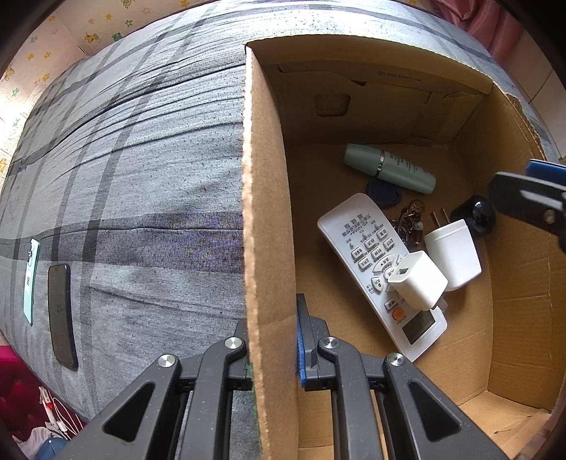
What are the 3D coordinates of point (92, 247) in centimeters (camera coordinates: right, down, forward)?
(-23.0, 0.4, 19.7)

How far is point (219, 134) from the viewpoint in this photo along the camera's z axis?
21.2 centimetres

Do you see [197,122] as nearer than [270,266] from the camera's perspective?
No

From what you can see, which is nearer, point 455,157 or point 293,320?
point 293,320

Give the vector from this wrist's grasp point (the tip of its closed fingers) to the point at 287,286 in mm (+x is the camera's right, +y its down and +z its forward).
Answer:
(4, -18, -46)

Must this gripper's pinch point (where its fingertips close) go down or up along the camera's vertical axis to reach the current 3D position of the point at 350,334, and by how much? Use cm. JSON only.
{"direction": "down", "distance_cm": 3.5}

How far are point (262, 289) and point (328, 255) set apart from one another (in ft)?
0.369

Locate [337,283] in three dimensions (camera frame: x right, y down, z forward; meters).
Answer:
(0.045, 0.030, 0.162)

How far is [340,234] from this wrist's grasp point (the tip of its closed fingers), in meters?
0.062

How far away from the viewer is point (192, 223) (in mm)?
189

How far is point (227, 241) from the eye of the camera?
0.181 metres

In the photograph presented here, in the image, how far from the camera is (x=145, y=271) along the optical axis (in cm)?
18.2

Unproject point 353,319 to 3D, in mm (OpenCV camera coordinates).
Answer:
(57, 58, 154)

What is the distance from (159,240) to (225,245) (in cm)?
7.1

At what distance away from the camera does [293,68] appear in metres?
0.112

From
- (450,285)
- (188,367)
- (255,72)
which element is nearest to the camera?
(188,367)

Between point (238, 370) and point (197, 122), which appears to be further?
point (197, 122)

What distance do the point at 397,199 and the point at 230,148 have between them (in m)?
0.169

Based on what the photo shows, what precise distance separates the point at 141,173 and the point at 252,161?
0.720ft

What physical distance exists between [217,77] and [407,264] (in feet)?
1.103

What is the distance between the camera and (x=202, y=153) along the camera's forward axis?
0.209m

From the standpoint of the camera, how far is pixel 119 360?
0.524 feet

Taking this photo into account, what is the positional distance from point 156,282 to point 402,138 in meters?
0.281

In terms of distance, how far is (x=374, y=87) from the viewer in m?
0.125

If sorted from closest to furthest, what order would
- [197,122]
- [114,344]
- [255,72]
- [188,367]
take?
[188,367] → [255,72] → [114,344] → [197,122]

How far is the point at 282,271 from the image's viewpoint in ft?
0.267

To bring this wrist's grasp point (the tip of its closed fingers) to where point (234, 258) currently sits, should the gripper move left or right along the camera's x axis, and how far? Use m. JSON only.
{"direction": "left", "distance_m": 0.036}
